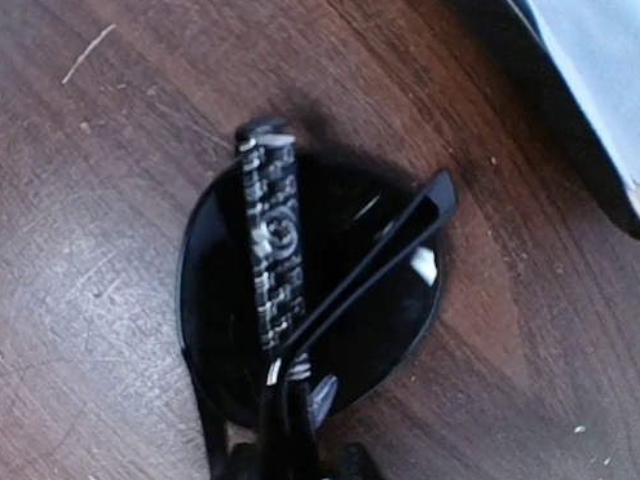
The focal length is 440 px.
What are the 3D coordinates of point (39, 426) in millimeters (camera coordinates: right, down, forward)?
(-77, 53, 96)

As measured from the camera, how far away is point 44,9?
84 mm

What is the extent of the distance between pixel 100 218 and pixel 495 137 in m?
0.092

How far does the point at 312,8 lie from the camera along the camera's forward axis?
0.287ft

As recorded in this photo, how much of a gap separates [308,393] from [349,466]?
17mm

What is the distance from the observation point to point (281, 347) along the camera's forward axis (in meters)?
0.083

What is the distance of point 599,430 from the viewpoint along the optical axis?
0.104 m

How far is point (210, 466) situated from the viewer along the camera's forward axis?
0.099m

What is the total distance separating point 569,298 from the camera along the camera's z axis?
98 mm

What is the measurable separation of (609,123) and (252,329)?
9.1 cm

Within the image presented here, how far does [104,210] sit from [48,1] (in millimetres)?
57

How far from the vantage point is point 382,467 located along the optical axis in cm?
10.1

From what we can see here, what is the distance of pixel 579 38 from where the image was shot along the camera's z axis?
79mm

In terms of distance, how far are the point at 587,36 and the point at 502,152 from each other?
0.034m

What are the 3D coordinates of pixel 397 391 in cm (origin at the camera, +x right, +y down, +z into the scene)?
(1.9, 3.6, 9.9)

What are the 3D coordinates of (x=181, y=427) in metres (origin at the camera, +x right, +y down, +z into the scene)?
(-0.033, 0.046, 0.098)

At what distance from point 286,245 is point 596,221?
0.078 meters

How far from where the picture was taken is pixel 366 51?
0.089 meters
